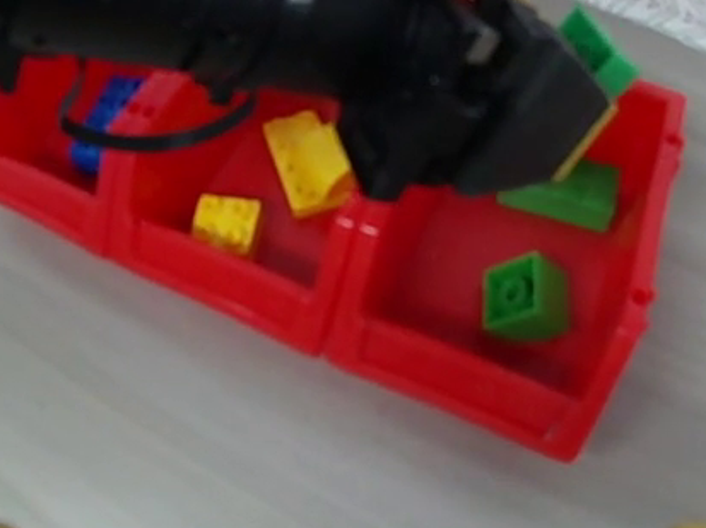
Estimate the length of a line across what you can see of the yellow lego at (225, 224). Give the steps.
Real size ≈ 3.4 cm
Endpoints: (193, 221), (259, 229)
Size in pixels = sqrt((259 - 193)^2 + (229 - 221)^2) = 66 px
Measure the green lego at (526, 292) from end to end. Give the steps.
Real size ≈ 4.1 cm
Endpoints: (526, 255), (526, 340)
Size in pixels = 340 - 255 = 85 px
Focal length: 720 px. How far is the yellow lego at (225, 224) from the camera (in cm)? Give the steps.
Distance = focal length * real size / size in pixels = 720 * 3.4 / 66 = 37.1 cm
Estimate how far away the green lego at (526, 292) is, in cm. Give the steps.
Distance = focal length * real size / size in pixels = 720 * 4.1 / 85 = 34.7 cm
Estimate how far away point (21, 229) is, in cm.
39.2
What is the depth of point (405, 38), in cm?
19.0
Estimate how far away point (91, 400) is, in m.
0.33
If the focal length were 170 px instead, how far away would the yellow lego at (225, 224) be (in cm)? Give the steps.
Distance = focal length * real size / size in pixels = 170 * 3.4 / 66 = 8.8 cm
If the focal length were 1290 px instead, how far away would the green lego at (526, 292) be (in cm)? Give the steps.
Distance = focal length * real size / size in pixels = 1290 * 4.1 / 85 = 62.2 cm
